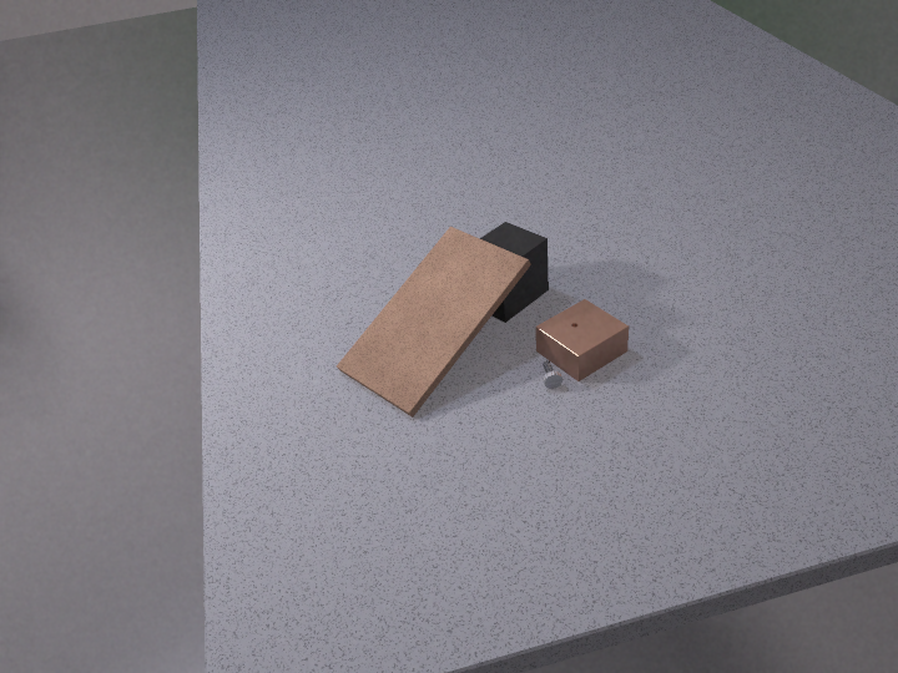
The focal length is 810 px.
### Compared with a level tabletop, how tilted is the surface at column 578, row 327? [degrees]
2

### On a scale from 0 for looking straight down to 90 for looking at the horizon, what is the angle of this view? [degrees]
51

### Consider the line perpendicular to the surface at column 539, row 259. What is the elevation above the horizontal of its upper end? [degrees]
0

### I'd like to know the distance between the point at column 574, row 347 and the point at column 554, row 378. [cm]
4

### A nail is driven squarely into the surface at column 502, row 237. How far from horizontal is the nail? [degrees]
90

